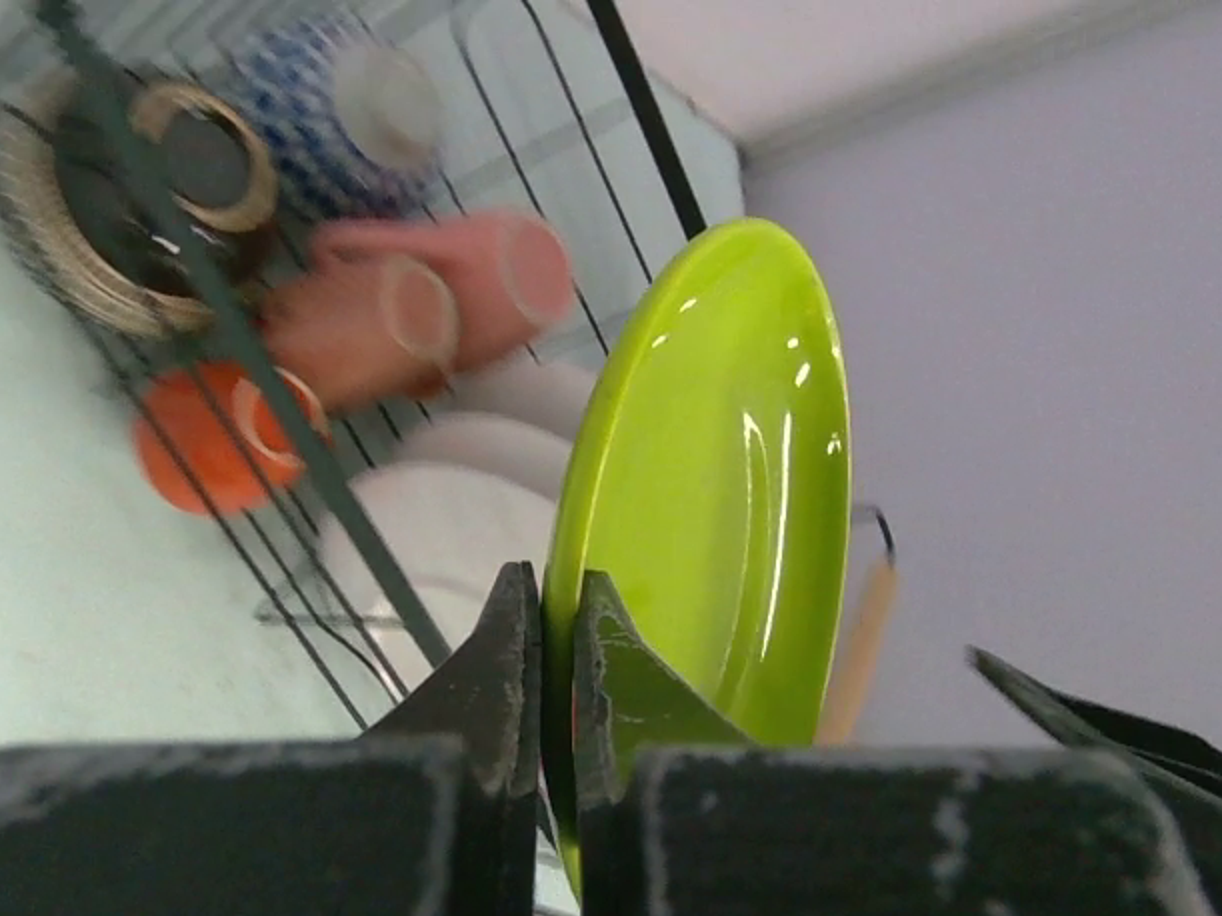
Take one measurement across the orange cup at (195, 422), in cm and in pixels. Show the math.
Real size ≈ 6.1 cm
Edges: (167, 376), (248, 507)
Size in the image = √((248 − 167)² + (507 − 376)²) = 154 px
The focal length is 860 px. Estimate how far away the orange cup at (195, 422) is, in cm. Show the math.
Depth = focal length × real size ÷ size in the image = 860 × 6.1 ÷ 154 = 34.1 cm
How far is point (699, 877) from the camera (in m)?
0.03
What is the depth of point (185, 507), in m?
0.35
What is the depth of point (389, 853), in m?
0.03
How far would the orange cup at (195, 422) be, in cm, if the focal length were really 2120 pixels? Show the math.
Depth = focal length × real size ÷ size in the image = 2120 × 6.1 ÷ 154 = 84.0 cm
